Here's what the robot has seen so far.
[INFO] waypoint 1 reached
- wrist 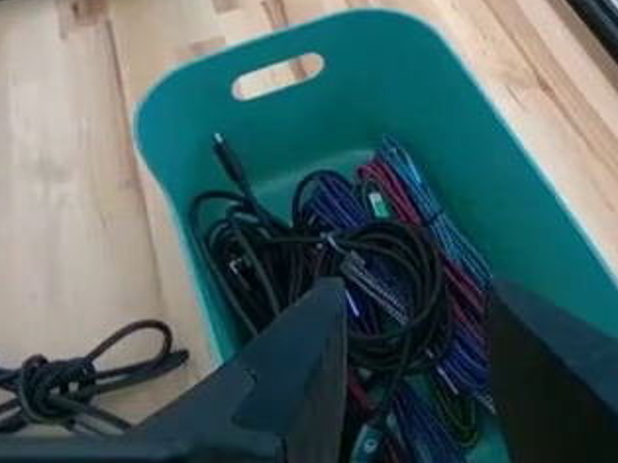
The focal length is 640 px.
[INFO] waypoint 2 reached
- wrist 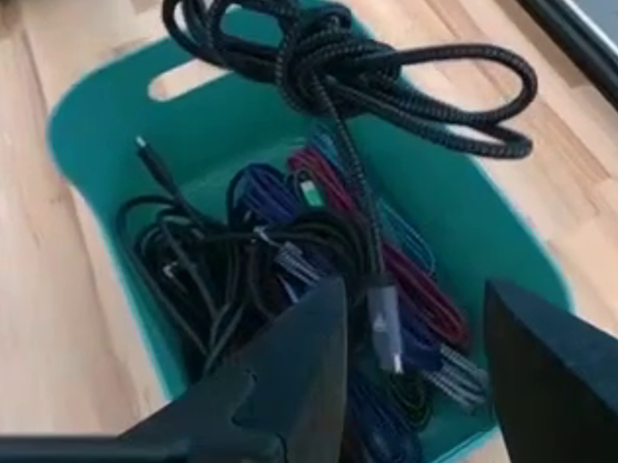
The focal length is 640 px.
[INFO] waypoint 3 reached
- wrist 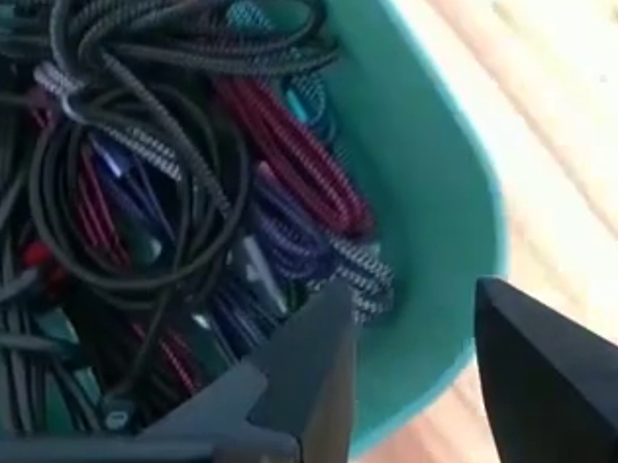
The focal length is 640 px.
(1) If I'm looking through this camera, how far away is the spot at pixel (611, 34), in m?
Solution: 0.275 meters
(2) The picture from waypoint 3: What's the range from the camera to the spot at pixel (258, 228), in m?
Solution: 0.234 meters
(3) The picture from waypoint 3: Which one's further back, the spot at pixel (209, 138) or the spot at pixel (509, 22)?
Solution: the spot at pixel (509, 22)
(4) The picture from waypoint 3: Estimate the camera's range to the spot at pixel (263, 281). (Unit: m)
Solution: 0.233 meters
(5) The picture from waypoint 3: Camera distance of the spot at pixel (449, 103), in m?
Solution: 0.161 meters
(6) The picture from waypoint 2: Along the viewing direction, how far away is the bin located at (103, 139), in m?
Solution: 0.388 meters
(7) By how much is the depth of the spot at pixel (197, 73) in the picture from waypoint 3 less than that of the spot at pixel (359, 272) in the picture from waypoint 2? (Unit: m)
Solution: 0.128 meters
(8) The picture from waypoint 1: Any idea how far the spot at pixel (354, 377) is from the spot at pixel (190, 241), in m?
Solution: 0.121 meters
